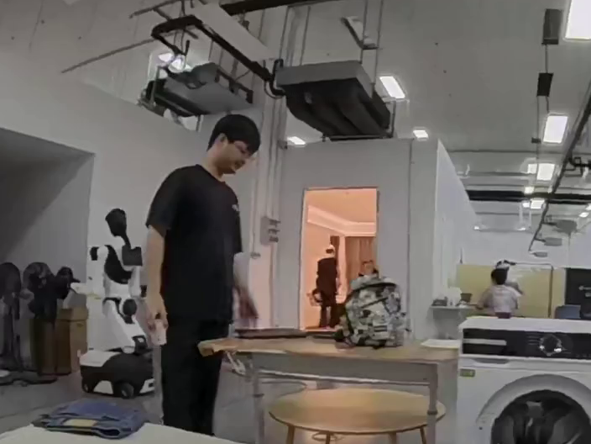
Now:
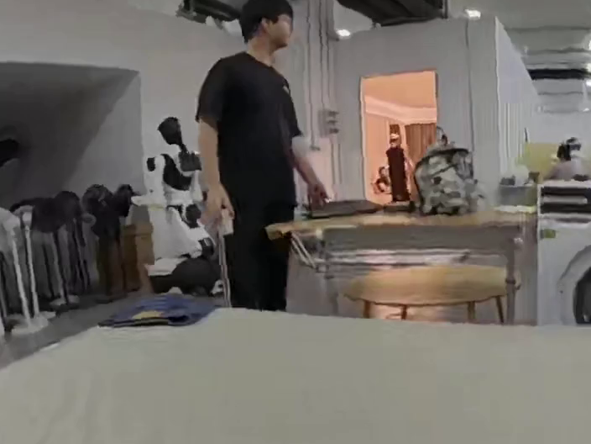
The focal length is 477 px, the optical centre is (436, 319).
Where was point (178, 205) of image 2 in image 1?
[116, 298]
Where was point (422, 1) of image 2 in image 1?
[371, 119]
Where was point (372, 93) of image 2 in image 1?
[315, 204]
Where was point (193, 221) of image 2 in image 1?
[129, 316]
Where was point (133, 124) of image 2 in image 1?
[81, 207]
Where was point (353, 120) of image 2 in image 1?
[293, 230]
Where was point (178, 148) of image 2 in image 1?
[122, 241]
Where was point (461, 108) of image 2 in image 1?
[399, 225]
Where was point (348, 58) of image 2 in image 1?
[295, 168]
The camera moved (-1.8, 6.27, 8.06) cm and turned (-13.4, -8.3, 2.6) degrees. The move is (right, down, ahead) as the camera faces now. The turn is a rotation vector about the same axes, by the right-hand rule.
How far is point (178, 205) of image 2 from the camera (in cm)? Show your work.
In image 1: (116, 298)
Lens distortion: too large to triangulate
Estimated depth: about 354.8 cm
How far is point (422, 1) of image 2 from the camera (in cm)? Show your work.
In image 1: (371, 119)
Lens distortion: too large to triangulate
Estimated depth: about 523.0 cm
